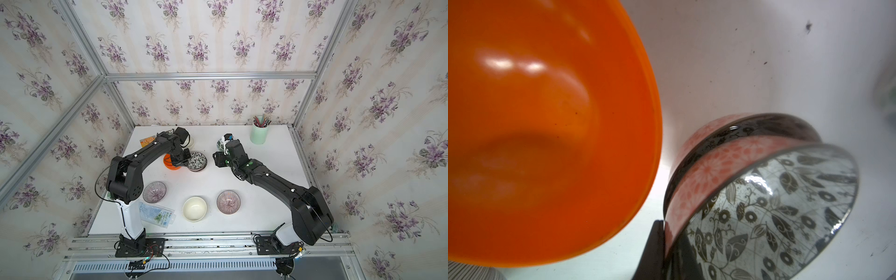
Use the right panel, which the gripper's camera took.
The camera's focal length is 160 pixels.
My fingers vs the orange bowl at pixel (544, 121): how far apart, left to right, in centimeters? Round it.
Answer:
left 8
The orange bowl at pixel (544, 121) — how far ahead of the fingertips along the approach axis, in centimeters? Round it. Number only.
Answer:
3
